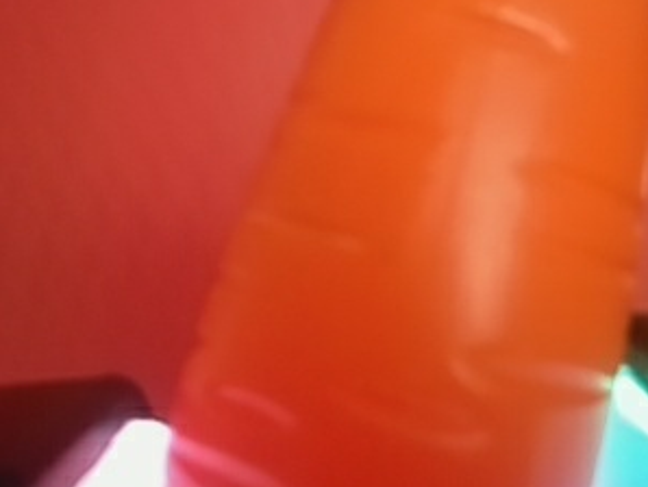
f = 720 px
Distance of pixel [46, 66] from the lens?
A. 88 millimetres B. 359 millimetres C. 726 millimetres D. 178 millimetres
D
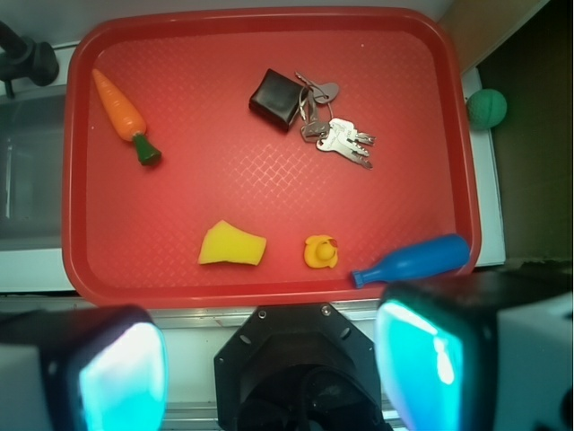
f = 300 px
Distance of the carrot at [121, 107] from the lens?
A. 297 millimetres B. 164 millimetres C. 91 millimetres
A
